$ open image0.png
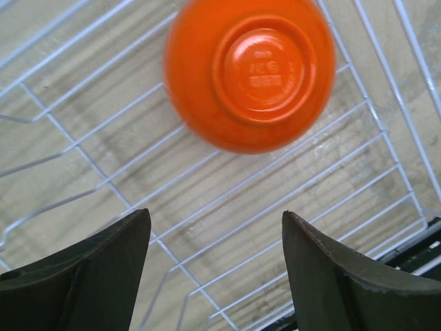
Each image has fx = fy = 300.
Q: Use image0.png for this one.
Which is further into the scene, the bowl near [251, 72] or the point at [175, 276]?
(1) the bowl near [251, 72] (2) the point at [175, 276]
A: 2
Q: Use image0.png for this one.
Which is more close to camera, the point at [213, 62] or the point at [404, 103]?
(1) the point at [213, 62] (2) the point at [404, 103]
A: 1
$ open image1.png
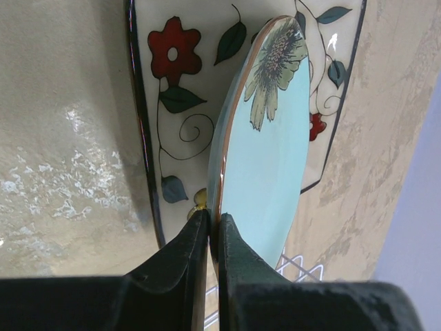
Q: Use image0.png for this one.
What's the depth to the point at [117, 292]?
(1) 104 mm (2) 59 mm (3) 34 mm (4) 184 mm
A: 1
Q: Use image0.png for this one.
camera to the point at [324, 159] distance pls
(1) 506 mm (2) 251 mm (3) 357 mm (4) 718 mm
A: 2
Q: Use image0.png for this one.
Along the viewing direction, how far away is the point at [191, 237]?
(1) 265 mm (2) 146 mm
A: 1
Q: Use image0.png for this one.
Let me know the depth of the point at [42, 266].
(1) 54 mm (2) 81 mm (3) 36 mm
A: 2
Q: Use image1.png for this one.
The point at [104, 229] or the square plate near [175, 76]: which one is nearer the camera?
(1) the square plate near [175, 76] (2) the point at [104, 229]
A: 1
